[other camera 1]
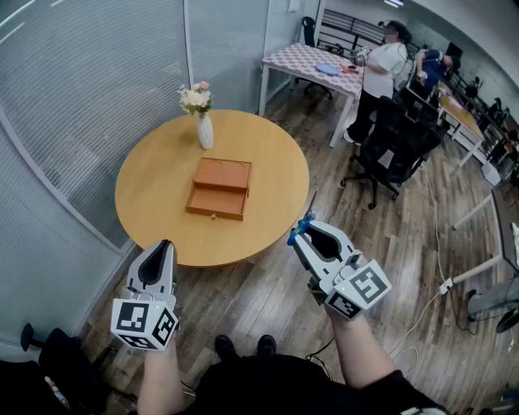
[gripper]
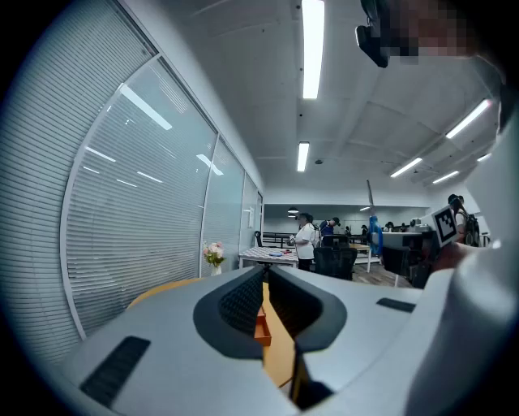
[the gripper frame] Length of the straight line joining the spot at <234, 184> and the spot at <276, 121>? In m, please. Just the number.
1.85
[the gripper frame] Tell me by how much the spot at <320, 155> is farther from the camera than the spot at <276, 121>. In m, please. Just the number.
1.28
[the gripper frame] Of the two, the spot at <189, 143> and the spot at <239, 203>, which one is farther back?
spot at <239, 203>
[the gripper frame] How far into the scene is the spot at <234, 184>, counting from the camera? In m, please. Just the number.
1.96
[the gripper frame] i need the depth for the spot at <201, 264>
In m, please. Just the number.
1.16
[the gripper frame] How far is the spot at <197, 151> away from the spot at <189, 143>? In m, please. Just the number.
0.13
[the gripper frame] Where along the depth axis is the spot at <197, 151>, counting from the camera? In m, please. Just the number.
1.09
